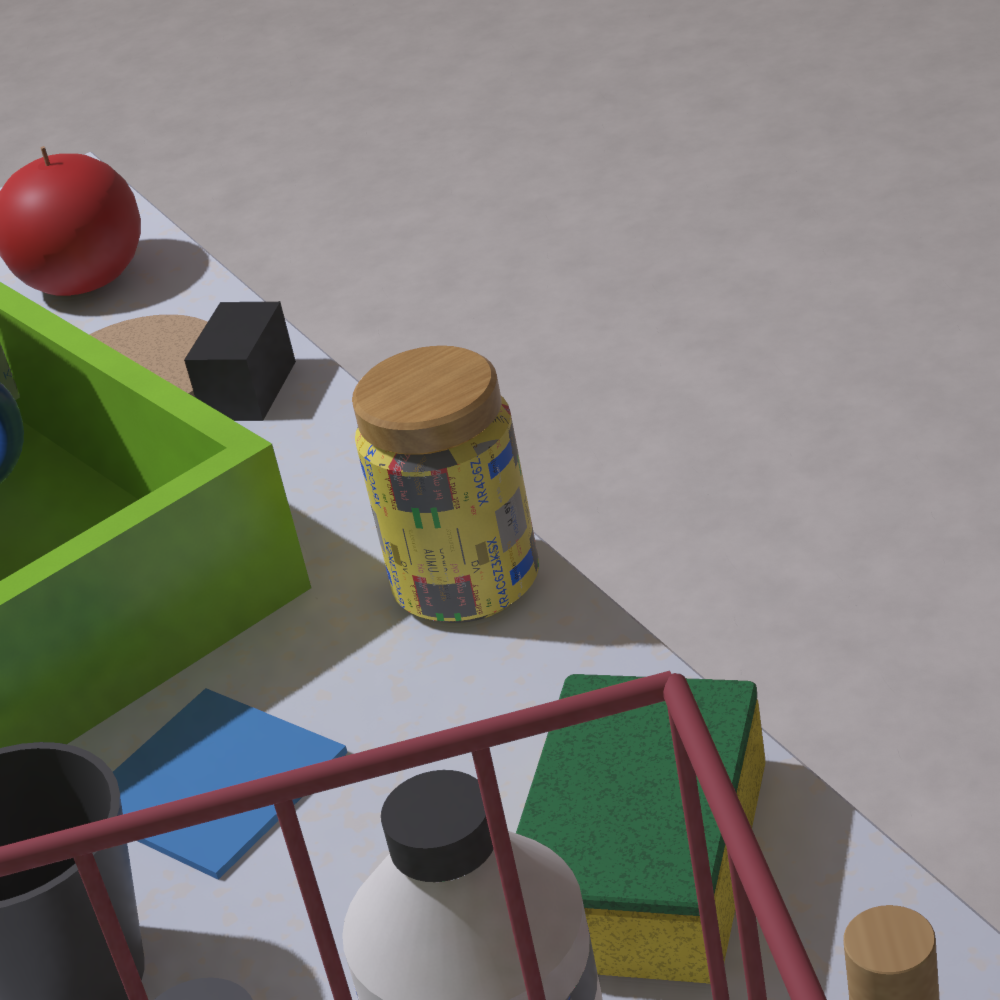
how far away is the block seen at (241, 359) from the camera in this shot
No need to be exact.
approx. 1008 millimeters
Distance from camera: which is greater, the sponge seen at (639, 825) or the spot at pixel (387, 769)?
the sponge seen at (639, 825)
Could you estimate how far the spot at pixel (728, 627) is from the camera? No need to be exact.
approx. 1989 millimeters
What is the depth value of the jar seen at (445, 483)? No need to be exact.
approx. 833 millimeters
